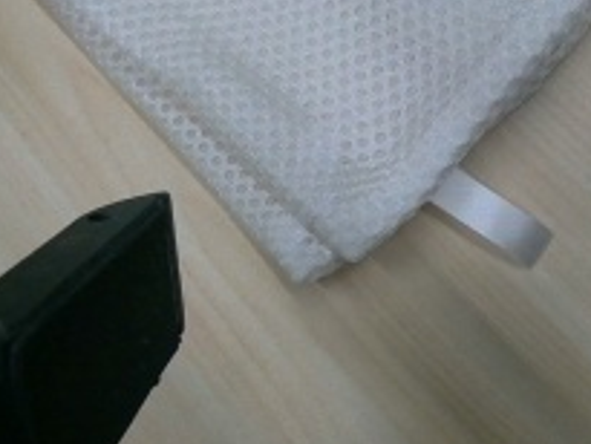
the point at (376, 206) vs the point at (148, 148) nearer: The point at (376, 206).
farther of the point at (373, 286) and the point at (90, 260): The point at (373, 286).
the point at (243, 436) range from camera: 156 mm.
3D dist the point at (90, 260) to the point at (36, 96): 120 mm.
the point at (197, 7) depth: 168 mm.
measured distance the point at (373, 286) to the point at (148, 148): 69 mm.
the point at (36, 96) depth: 181 mm.
